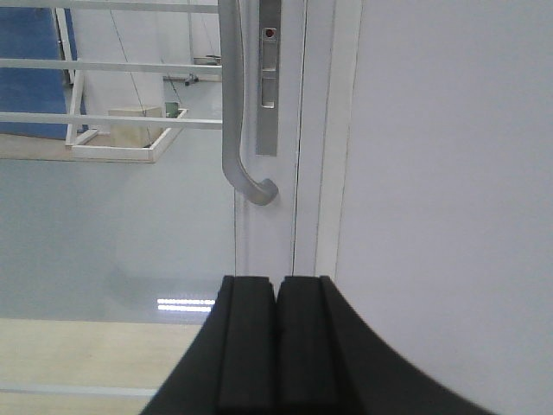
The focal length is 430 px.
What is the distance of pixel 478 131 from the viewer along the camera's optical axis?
0.531m

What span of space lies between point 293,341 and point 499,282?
2.051 ft

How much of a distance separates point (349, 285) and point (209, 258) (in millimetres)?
205

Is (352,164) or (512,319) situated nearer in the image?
(352,164)

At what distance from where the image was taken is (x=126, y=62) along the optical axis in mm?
488

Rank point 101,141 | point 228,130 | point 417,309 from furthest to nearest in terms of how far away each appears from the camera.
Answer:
point 417,309 → point 101,141 → point 228,130

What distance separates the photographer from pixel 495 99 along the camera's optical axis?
0.514 m

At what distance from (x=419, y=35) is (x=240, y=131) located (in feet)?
0.748

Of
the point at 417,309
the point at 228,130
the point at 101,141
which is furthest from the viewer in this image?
the point at 417,309

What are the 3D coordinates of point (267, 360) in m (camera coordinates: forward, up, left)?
(0.080, -0.031, 0.001)

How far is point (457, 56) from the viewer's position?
49.5 cm

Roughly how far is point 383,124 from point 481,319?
34.3 cm

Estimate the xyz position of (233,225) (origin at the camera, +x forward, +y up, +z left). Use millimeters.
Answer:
(571, -41, 55)

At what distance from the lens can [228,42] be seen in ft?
1.435

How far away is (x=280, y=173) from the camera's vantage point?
1.754 feet

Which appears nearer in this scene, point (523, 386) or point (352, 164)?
point (352, 164)

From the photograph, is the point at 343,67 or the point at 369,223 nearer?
the point at 343,67

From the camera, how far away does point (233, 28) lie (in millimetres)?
434

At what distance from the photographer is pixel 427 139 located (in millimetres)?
536

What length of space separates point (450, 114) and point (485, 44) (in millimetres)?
84

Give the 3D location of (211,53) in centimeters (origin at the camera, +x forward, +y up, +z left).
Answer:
(48.7, 16.0, 7.2)

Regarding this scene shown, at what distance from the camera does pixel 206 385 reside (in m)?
0.074

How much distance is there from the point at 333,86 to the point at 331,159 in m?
0.090
